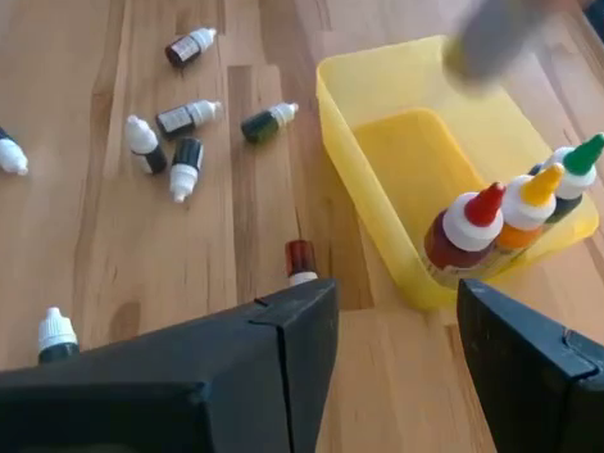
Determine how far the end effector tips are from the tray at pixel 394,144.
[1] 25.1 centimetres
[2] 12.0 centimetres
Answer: 1
